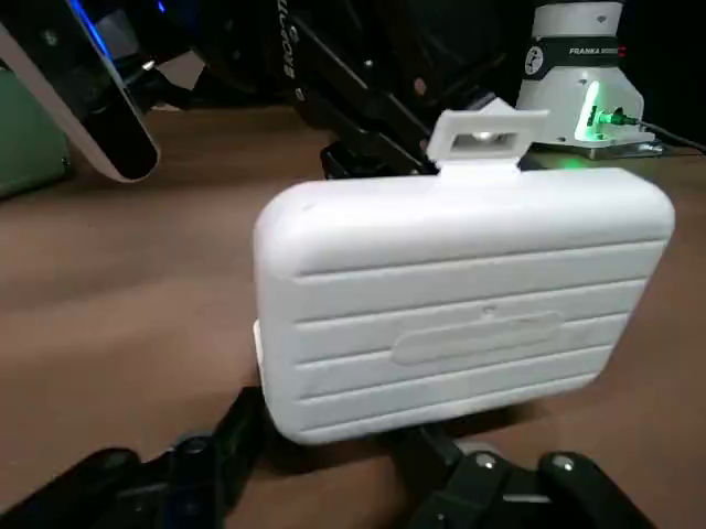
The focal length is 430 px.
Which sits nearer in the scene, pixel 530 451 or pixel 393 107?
pixel 393 107

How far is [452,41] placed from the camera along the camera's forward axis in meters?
0.108

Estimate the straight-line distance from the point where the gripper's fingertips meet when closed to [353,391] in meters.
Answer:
0.057

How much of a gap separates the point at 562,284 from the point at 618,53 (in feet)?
2.101

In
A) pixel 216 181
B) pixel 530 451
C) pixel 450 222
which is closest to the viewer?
pixel 450 222

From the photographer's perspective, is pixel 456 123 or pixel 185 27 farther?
pixel 185 27

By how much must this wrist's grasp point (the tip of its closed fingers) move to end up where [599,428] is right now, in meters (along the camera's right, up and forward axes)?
(0.100, -0.009, 0.003)

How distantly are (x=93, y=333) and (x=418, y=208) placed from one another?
0.196 metres

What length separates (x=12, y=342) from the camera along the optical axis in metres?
0.205

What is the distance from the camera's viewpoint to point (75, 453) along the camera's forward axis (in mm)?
148

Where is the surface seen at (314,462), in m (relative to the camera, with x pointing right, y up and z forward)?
(-0.014, -0.065, 0.145)

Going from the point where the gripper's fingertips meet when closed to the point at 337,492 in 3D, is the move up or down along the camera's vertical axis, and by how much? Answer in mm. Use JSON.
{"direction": "down", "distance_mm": 20}

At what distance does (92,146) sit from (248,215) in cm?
20.2

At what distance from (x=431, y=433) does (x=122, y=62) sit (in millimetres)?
194

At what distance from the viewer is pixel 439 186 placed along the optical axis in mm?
91

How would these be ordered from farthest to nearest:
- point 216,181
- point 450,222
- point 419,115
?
point 216,181 > point 419,115 > point 450,222

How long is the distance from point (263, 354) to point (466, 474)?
5.4 centimetres

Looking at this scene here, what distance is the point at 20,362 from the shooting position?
0.192 m

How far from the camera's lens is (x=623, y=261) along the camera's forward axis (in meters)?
0.101

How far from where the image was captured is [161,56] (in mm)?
194

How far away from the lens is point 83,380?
0.593 ft

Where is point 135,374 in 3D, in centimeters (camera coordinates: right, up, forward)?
(-9.6, -4.5, 18.5)

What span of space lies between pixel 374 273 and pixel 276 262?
20 mm

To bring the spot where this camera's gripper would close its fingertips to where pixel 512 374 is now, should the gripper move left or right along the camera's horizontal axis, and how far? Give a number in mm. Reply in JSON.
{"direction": "right", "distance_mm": 50}

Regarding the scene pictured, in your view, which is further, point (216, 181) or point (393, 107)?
point (216, 181)

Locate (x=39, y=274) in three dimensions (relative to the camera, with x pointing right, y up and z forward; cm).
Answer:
(-19.9, -0.3, 26.8)

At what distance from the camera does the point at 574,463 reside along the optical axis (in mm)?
97
